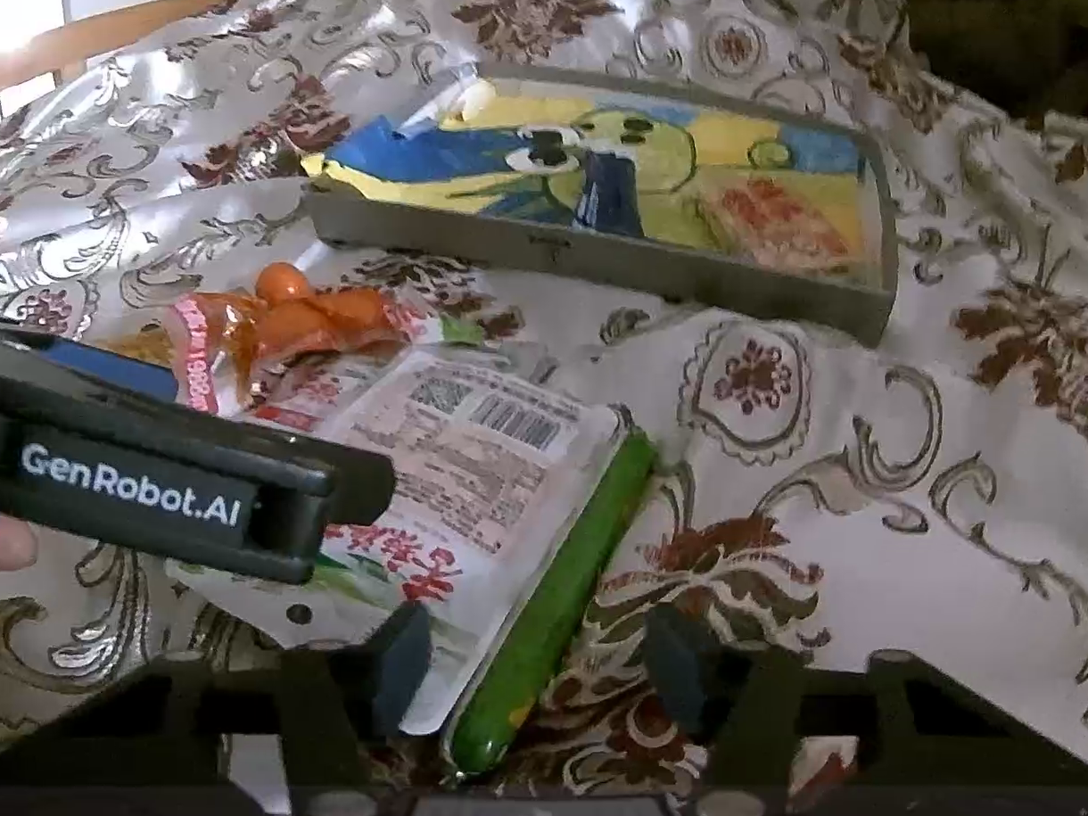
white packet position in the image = 458,462
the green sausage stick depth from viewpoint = 19.0 centimeters
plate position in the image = can't see any plate
